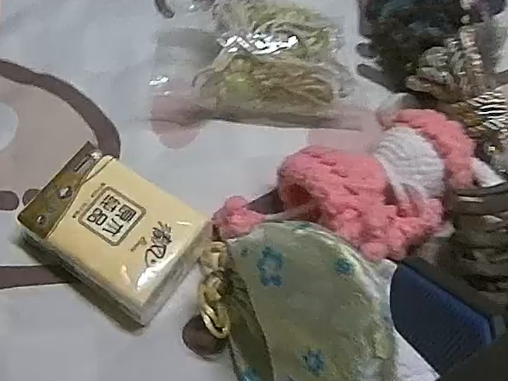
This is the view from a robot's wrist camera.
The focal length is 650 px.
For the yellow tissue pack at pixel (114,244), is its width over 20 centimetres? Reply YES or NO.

NO.

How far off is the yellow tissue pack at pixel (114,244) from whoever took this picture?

27.8 centimetres.

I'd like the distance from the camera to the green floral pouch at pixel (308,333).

22.0 centimetres.

